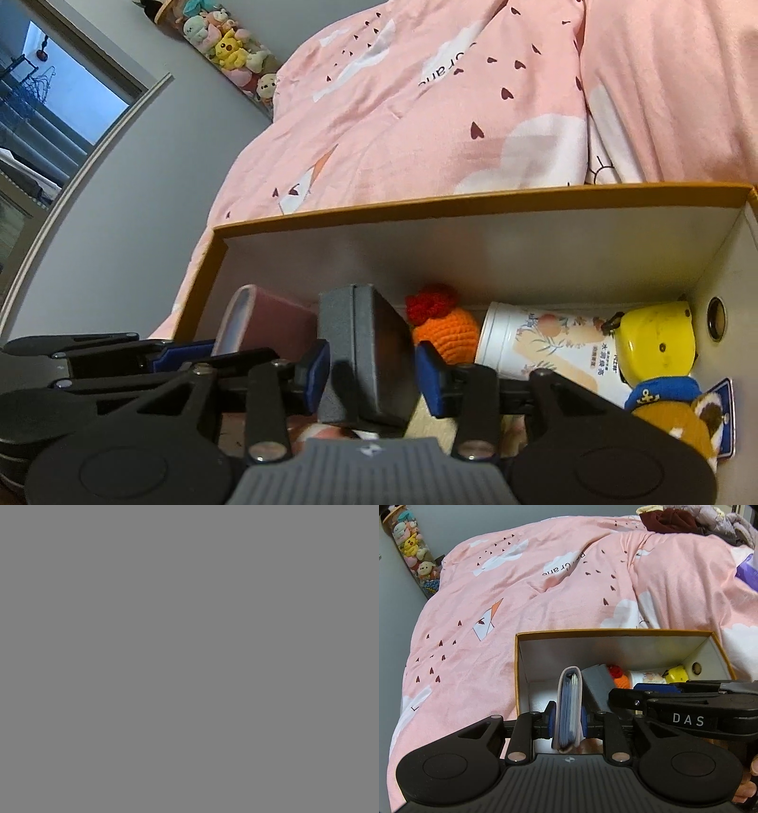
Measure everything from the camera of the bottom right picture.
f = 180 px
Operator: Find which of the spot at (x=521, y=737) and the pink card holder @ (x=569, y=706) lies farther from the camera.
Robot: the pink card holder @ (x=569, y=706)
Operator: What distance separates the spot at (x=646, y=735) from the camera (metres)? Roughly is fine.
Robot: 0.07 metres
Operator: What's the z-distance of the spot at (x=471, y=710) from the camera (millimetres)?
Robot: 205 millimetres
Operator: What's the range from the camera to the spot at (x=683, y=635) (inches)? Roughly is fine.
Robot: 8 inches
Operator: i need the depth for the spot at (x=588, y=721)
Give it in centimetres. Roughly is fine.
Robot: 10 centimetres
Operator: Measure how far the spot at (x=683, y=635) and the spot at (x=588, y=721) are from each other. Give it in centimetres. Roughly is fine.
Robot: 20 centimetres
